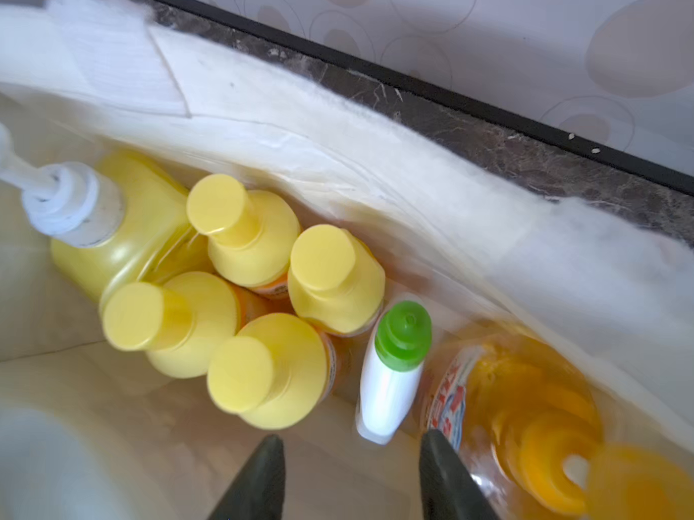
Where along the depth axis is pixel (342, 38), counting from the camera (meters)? Roughly 0.468 meters.
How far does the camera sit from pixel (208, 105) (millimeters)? Pixel (208, 105) sits about 124 millimeters away.
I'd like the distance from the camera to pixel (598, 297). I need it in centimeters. About 9.0 centimeters.
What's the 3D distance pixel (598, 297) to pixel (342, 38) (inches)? 19.2 inches or so.
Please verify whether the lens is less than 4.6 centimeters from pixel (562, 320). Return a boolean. false
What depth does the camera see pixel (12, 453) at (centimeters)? I'd say 15.5 centimeters.
